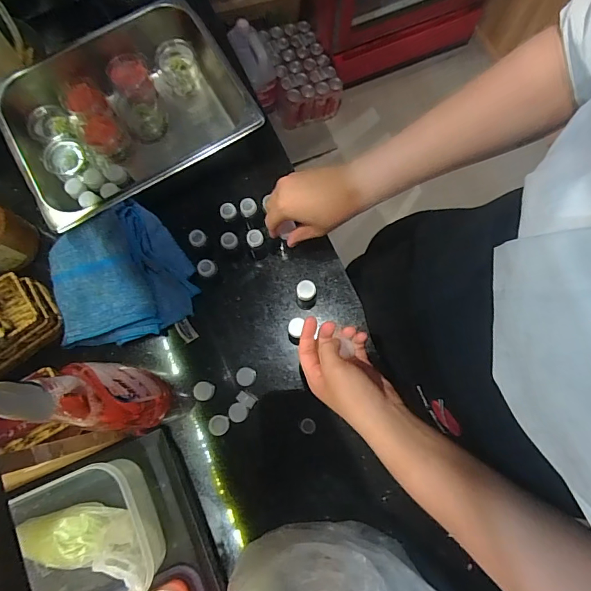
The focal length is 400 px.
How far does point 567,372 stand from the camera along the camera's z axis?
0.22 meters

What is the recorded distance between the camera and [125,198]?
21.20 inches

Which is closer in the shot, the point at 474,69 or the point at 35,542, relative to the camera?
the point at 35,542

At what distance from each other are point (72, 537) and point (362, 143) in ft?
5.26

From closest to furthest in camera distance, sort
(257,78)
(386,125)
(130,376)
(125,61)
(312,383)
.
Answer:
(312,383)
(130,376)
(125,61)
(257,78)
(386,125)

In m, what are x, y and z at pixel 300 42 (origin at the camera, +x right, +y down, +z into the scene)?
(0.018, -0.996, 1.581)

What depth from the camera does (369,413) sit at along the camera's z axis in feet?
1.25

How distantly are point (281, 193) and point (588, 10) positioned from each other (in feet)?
1.03

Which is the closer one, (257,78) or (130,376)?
(130,376)

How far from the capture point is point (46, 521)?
1.649 ft

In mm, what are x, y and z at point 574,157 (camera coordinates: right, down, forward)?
(185, -91, 266)

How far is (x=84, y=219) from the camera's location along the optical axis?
0.53m

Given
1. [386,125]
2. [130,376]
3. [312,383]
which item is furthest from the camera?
[386,125]

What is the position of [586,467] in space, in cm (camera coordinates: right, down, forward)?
(16.2, 9.6, 22.4)

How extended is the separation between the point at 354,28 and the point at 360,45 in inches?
2.71

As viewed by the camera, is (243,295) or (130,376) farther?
(243,295)

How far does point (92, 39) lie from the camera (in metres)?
0.60

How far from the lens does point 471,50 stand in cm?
171.8

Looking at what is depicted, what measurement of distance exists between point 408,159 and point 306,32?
148.8 centimetres

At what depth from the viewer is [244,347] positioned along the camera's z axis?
1.895 feet

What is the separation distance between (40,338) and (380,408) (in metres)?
0.46

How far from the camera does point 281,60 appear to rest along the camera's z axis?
5.052 ft

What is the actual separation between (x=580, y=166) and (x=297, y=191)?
0.917 feet
